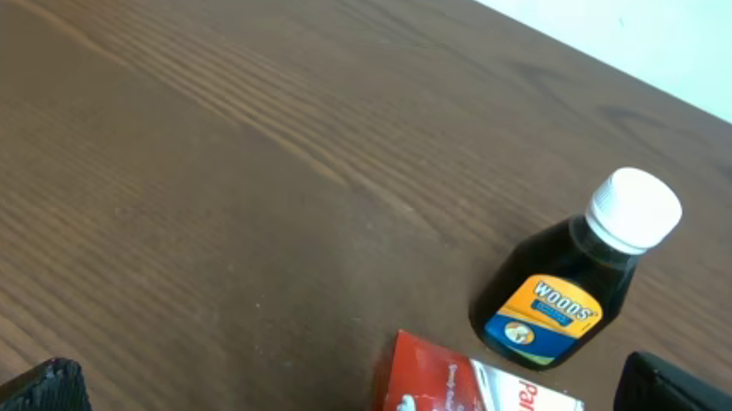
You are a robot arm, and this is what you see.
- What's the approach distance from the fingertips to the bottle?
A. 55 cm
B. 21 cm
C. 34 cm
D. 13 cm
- D
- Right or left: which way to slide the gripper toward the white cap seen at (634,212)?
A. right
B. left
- A
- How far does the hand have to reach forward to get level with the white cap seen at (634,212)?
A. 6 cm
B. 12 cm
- B
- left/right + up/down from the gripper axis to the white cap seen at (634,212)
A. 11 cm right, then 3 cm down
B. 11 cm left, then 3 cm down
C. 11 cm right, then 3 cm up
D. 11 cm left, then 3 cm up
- A
